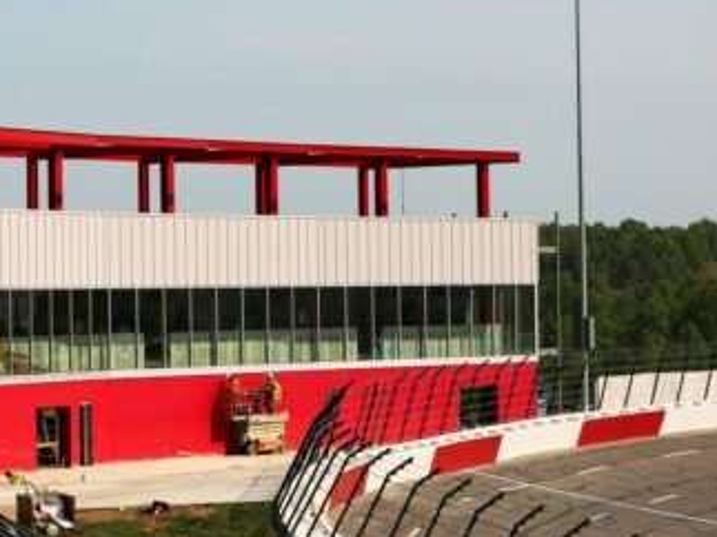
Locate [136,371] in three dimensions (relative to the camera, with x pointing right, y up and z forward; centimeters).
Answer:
(-544, -253, 4998)

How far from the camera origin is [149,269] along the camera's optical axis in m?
50.6

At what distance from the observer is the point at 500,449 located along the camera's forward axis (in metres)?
50.0

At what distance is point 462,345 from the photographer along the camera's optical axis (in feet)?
190

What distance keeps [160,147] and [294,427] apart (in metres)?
8.07

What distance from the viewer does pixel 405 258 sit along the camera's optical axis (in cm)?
5641

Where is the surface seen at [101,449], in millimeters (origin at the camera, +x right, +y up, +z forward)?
(-6186, -4353, 48935)

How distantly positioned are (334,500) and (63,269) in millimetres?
10746

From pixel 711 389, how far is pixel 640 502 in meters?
17.9

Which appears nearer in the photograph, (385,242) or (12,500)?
(12,500)

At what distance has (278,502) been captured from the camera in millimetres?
39738

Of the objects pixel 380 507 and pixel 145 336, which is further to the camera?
pixel 145 336

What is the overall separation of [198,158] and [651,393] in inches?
565

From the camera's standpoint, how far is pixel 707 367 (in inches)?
2403

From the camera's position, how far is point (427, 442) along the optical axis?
159 ft

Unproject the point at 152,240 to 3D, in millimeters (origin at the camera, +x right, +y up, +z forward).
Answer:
(-5142, 692, 50793)

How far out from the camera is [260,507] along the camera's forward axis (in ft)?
136

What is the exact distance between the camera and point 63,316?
4848 cm

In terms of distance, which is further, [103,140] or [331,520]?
[103,140]

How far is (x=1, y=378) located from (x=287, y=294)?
9852 mm

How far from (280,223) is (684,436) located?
12.1 meters
